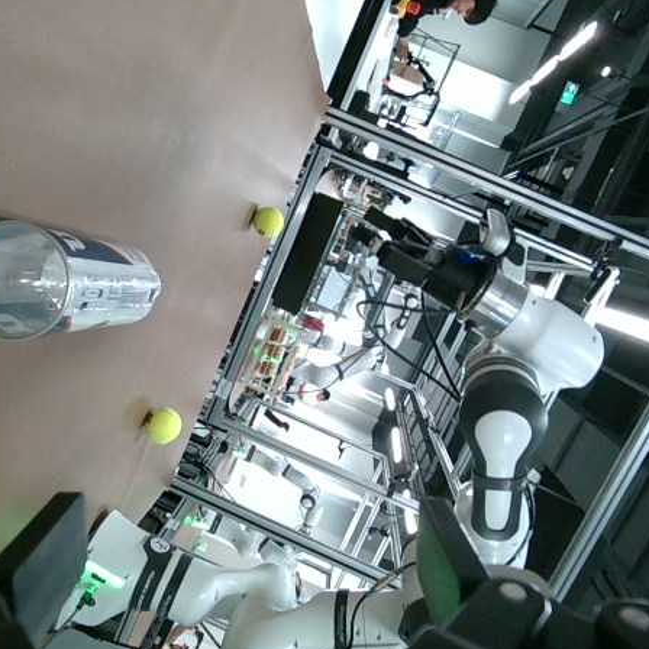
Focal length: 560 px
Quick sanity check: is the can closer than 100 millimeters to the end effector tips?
no
